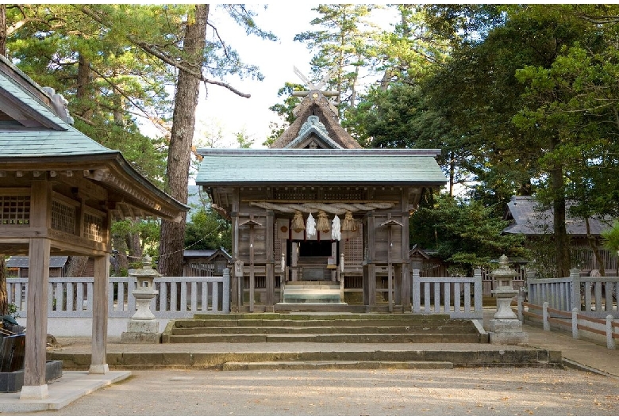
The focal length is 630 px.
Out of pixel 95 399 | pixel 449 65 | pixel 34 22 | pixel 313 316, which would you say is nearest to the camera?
pixel 95 399

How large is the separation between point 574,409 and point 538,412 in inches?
21.6

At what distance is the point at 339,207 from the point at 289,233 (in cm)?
247

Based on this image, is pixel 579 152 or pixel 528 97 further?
pixel 528 97

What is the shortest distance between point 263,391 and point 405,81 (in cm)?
3216

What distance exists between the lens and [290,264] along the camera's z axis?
24.2 metres

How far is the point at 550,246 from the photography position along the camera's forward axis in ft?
75.5

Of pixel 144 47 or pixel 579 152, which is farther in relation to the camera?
pixel 144 47

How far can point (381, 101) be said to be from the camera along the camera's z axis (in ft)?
108

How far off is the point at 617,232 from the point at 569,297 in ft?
22.3

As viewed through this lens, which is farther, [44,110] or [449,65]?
[449,65]

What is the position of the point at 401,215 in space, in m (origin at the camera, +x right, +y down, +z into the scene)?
(2.45, 0.14, 16.78)

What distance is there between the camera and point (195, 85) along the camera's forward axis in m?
20.7

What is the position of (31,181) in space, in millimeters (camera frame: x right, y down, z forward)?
(-3506, -365, 7906)

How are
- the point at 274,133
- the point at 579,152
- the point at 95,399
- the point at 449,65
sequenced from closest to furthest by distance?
the point at 95,399 → the point at 579,152 → the point at 449,65 → the point at 274,133

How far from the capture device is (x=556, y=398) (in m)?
8.31

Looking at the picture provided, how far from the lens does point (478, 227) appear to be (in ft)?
82.2

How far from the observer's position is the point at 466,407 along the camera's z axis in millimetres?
7695

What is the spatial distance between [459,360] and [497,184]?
20531mm

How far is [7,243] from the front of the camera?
28.3 ft

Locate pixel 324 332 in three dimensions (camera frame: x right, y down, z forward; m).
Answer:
(0.34, 2.71, 13.88)

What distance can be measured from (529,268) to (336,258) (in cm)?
776

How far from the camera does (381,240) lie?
1673 centimetres
